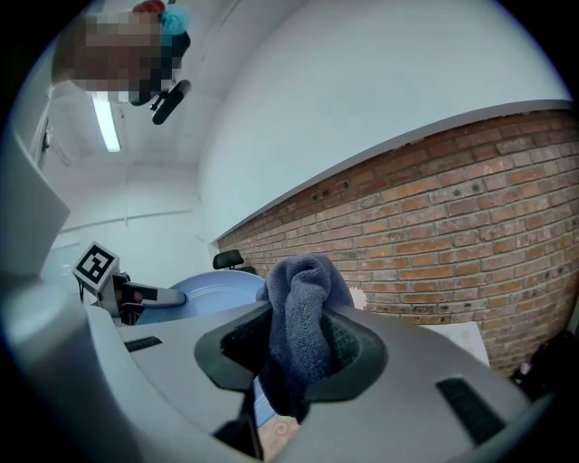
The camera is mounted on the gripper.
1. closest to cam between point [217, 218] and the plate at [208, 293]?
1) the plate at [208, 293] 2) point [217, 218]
1)
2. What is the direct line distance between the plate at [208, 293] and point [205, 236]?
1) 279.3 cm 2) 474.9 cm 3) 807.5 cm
1)
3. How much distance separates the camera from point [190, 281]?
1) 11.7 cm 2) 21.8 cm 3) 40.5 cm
2)
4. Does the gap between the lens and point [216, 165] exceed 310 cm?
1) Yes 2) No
2)
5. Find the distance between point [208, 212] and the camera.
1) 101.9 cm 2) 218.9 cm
2)
